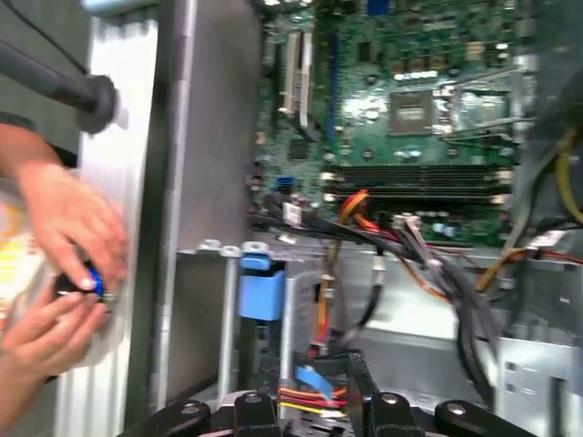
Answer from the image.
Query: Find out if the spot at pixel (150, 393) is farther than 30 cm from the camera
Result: No.
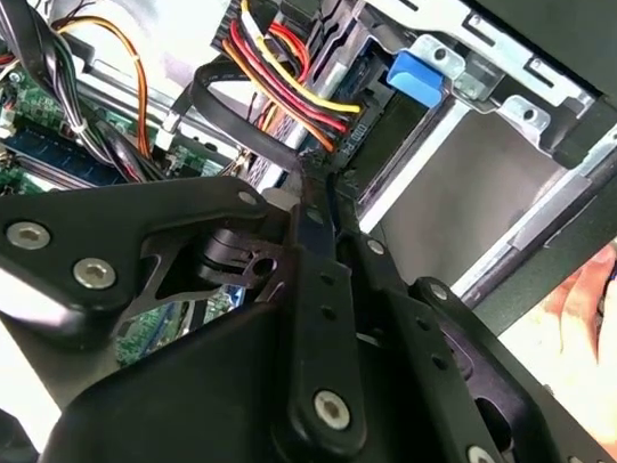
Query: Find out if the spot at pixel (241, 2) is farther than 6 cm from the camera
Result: Yes.
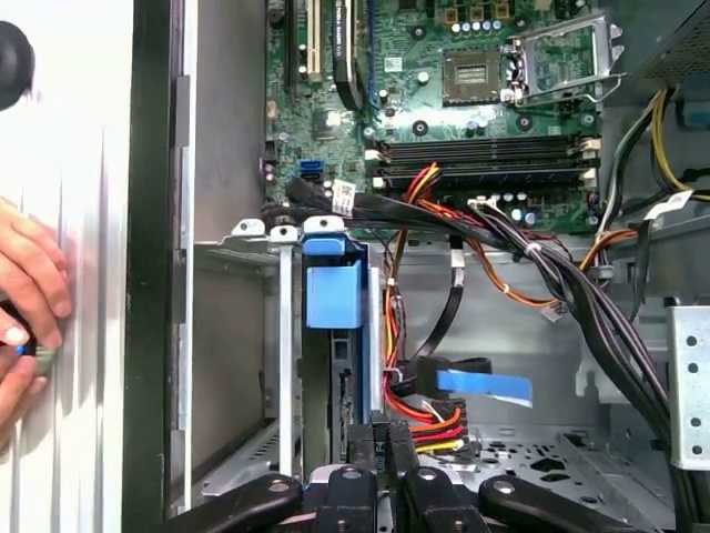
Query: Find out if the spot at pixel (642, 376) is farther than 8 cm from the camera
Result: Yes.
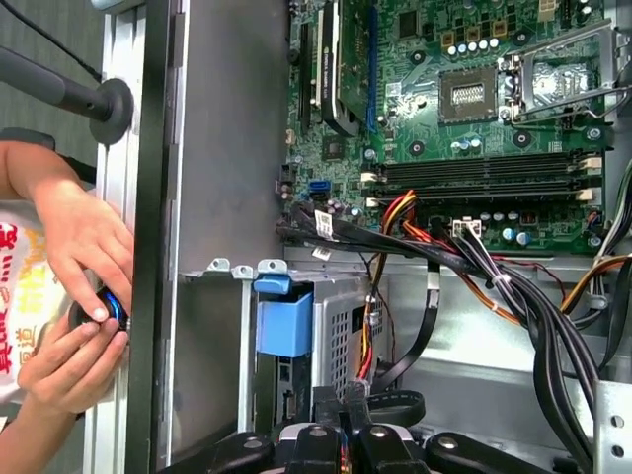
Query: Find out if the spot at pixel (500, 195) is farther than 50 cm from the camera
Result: No.
